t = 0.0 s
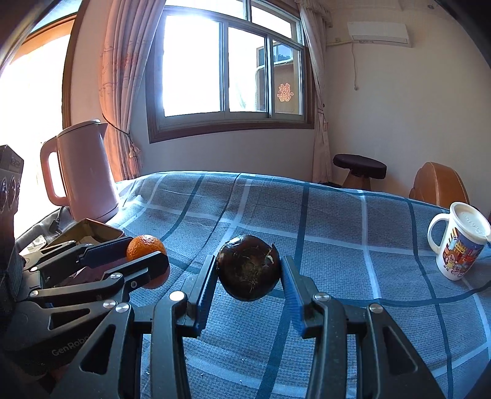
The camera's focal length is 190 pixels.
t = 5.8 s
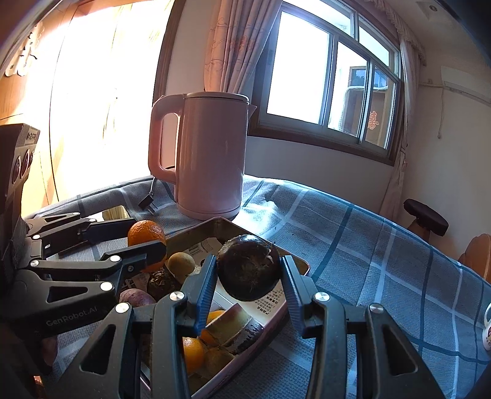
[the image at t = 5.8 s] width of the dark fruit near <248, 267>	1.6 inches.
